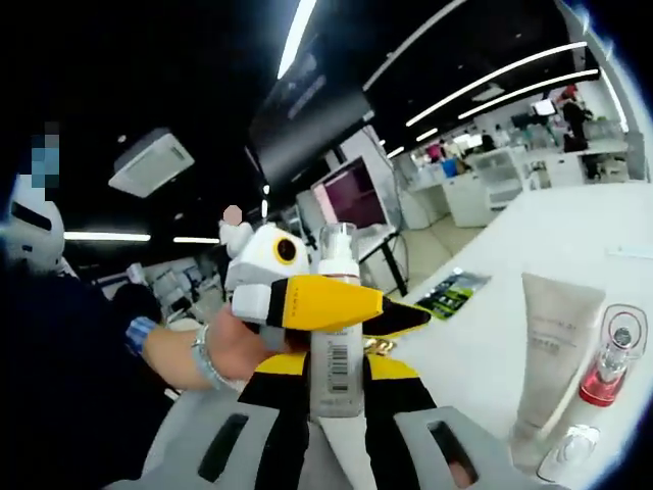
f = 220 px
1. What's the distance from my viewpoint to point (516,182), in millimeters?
The depth is 1303 millimeters.
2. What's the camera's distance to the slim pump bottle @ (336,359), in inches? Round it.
The depth is 4 inches.
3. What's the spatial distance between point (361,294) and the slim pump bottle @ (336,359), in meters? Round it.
Close to 0.04 meters.
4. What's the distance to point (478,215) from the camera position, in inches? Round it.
92 inches from the camera.
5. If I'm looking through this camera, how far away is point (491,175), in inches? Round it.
I'd say 60 inches.
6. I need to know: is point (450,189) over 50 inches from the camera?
Yes
